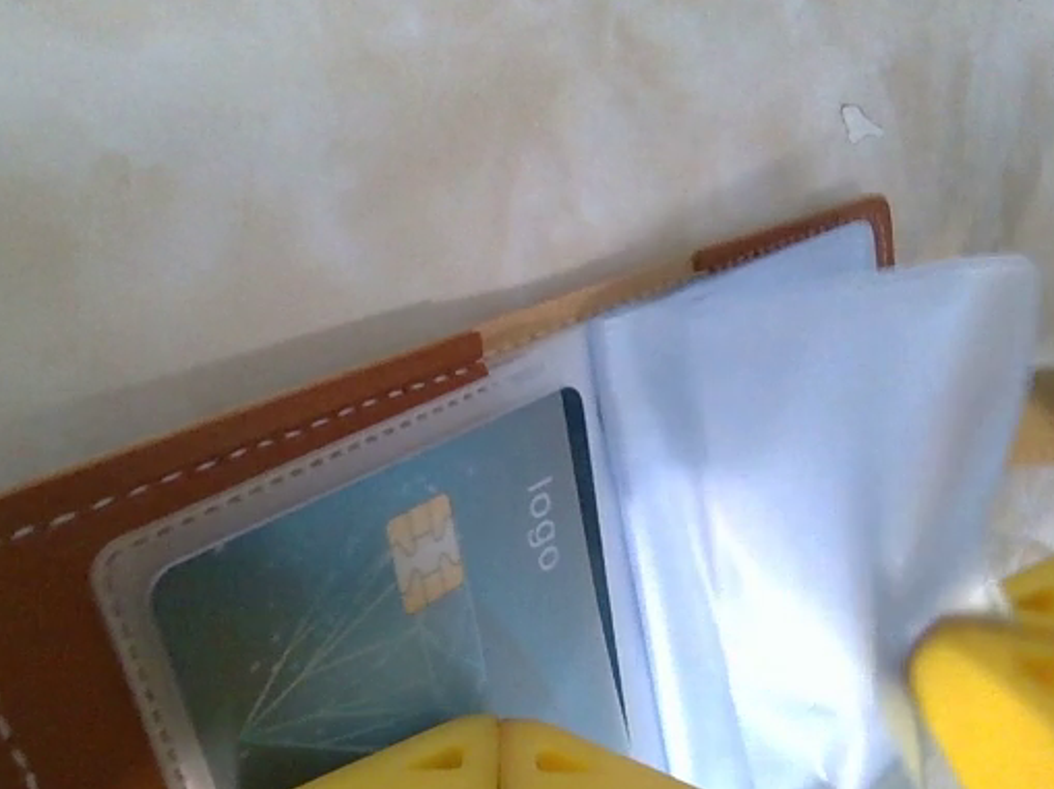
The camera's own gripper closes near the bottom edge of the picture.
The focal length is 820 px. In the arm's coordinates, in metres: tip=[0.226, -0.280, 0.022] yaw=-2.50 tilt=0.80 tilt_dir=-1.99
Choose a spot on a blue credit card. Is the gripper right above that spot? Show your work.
Blue credit card: pixel (402, 603)
Spot straight below the gripper: (442, 733)
Error right in the image ≈ -0.012 m
Error up in the image ≈ 0.020 m
Image right, in the arm's axes = (cos(yaw), sin(yaw)) = (cos(-2.50), sin(-2.50)) = (-0.801, -0.598)
Image up, in the arm's axes = (-sin(yaw), cos(yaw)) = (0.598, -0.801)
Move = error right * image right + error up * image up = -0.012 * (-0.801, -0.598) + 0.020 * (0.598, -0.801) = (0.022, -0.009) m
Target = tip + move = (0.226, -0.280) + (0.022, -0.009) = (0.248, -0.289) m
Length of the move = sqrt(0.022^2 + (-0.009)^2) = 0.024 m
Lined up (within 0.02 m)? 0.024 >= 0.02, so no
